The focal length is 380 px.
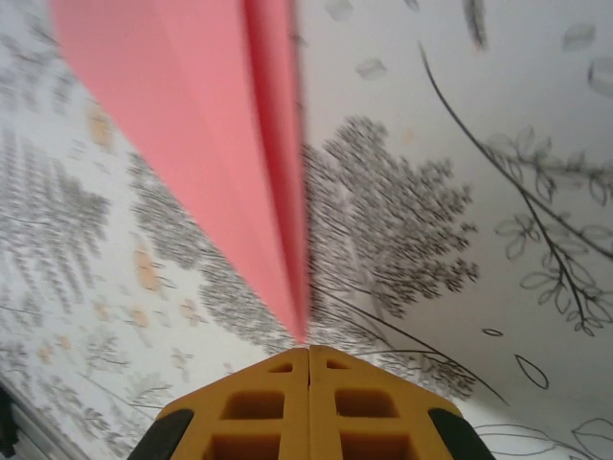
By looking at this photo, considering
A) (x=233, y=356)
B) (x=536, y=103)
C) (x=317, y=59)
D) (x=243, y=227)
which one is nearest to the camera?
(x=536, y=103)

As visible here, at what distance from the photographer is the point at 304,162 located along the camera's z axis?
3.89 inches

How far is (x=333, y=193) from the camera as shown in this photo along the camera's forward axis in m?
0.10

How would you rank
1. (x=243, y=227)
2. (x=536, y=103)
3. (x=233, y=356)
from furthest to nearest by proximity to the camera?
(x=233, y=356)
(x=243, y=227)
(x=536, y=103)

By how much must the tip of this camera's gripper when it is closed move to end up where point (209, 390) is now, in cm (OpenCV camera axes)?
(-1.9, -0.4, -2.3)

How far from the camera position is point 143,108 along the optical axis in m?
0.12

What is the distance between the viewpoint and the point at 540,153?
0.07 meters

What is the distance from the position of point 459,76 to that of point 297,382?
0.223 ft

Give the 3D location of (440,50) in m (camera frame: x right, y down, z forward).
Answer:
(0.026, -0.036, 0.075)

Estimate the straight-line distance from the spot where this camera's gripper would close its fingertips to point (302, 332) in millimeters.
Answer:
18

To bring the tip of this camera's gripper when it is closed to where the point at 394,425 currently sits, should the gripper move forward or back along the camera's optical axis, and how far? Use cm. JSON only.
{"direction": "back", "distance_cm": 3.4}

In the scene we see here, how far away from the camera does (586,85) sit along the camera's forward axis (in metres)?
0.06

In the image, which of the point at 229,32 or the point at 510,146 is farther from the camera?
the point at 229,32

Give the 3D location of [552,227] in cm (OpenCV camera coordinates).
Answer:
(4.7, 0.0, 7.3)

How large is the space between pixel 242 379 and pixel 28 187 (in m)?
0.18

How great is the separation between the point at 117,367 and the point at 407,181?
0.18 meters

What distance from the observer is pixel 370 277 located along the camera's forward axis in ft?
0.32

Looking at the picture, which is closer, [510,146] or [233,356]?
[510,146]

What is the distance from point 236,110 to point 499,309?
8.1 centimetres

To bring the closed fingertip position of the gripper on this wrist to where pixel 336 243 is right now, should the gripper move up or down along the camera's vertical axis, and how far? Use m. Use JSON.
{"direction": "up", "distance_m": 0.030}

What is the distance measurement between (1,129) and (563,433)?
9.98 inches

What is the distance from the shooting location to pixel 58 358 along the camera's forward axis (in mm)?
229

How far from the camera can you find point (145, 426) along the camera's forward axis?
0.19 metres

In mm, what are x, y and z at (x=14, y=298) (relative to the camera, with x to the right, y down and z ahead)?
(-190, 45, 242)

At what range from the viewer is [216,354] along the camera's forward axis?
0.14 meters

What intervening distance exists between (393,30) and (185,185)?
77 millimetres

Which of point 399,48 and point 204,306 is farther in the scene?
point 204,306
